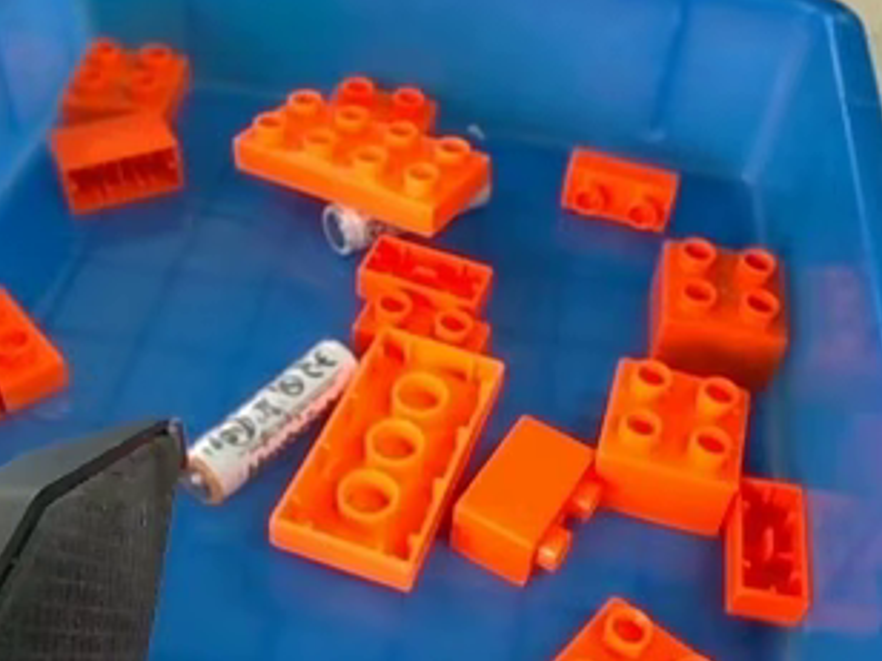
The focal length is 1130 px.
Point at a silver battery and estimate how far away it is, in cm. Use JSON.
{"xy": [267, 419], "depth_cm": 23.7}
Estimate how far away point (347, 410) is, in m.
0.242
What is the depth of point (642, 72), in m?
0.321
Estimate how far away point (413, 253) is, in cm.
27.9
